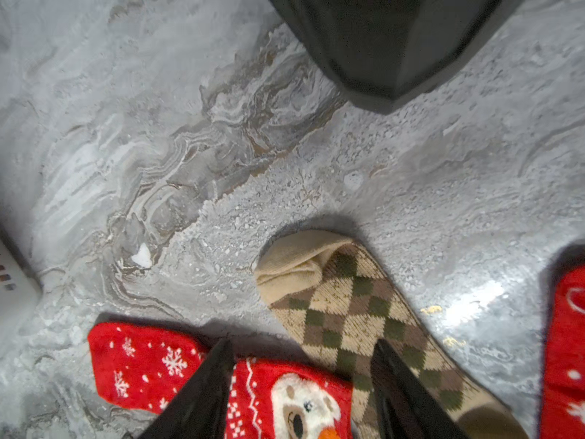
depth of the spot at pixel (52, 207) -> ~0.234m.
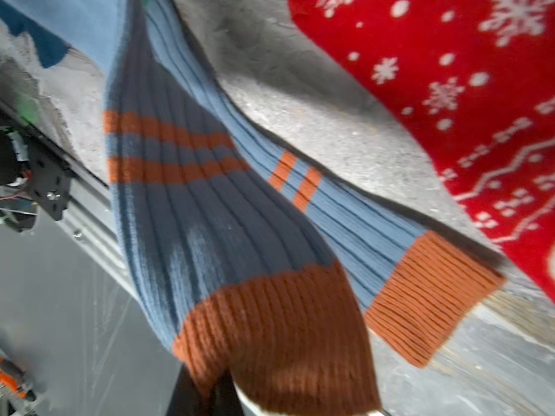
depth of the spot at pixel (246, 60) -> ~0.213m.
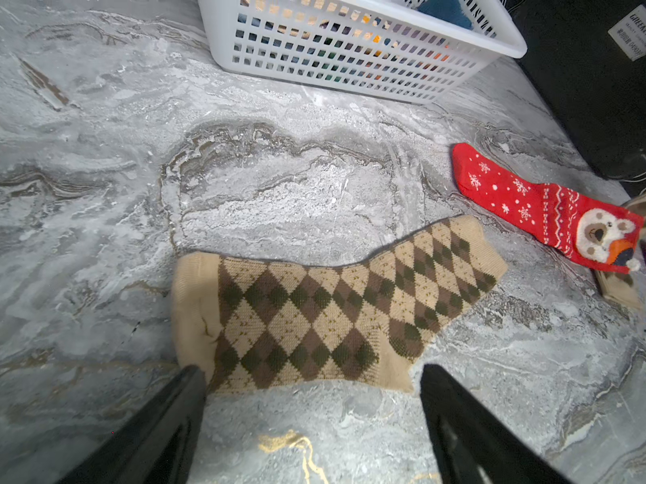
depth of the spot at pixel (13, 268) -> ~0.144m.
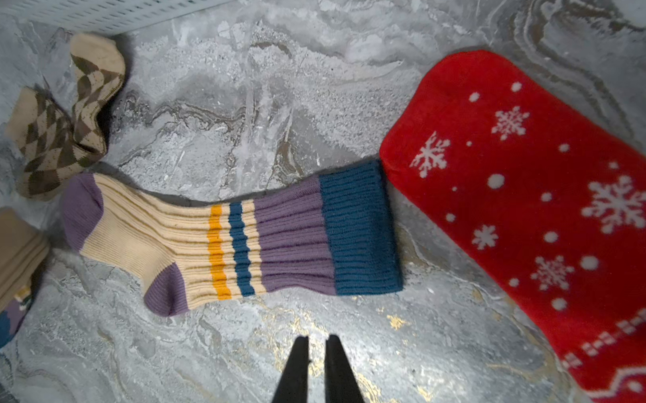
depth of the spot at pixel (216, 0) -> ~0.213m.
